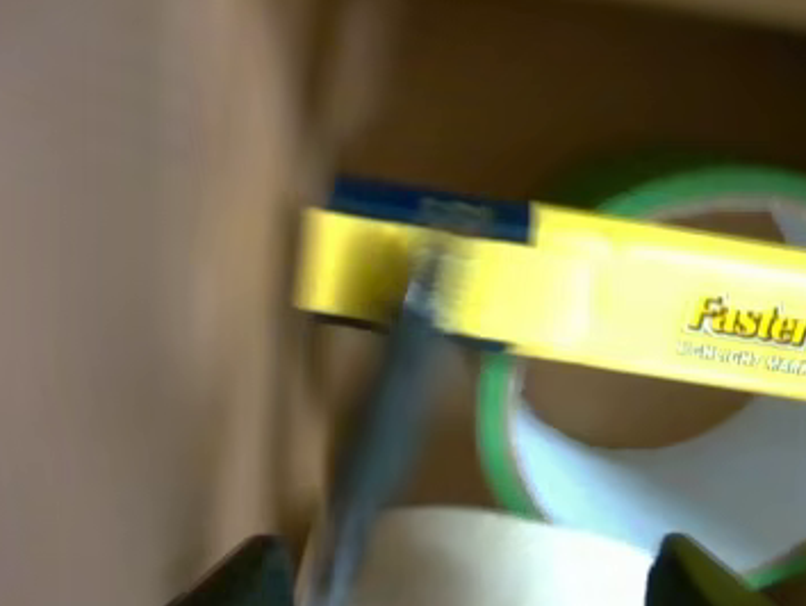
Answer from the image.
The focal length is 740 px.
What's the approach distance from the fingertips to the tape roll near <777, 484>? I'd say 0.056 meters.
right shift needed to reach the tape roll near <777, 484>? Yes.
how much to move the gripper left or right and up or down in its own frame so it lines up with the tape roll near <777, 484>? You'd move 0.065 meters to the right and 0.032 meters down.
